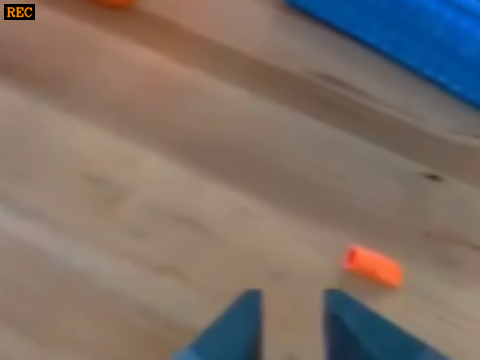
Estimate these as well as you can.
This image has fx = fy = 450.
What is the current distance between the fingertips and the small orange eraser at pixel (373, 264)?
0.078 m
